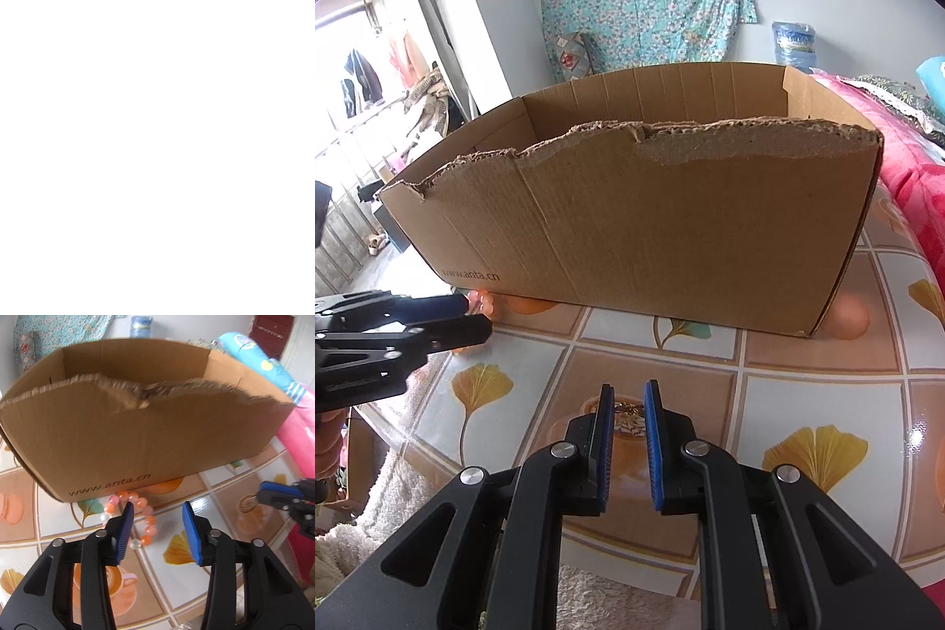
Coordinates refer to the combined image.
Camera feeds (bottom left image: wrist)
### Which sits further from the lens, the cardboard box @ <133, 436> or the spot at <172, 550>?
spot at <172, 550>

### Which sits further from the lens, the spot at <41, 457> or the spot at <249, 432>?
spot at <249, 432>

### Which sits further from the lens, the spot at <93, 486> or the spot at <172, 516>?
spot at <172, 516>

### Checking: how far is the spot at <249, 432> from the cardboard box @ <133, 436>, in millimetres? Just the number.
125

### What is the depth value of the spot at <150, 502>, in millimetres? Just the number.
145

### How far from the spot at <172, 550> is the spot at <64, 533>, in millimetres? Just the number.
101

### Report the depth value at the spot at <64, 533>. I need it in millimetres. Just the number.
111

### Calculate the distance from the spot at <93, 486> to the spot at <172, 516>. I need it in millimetres. Just the number.
78

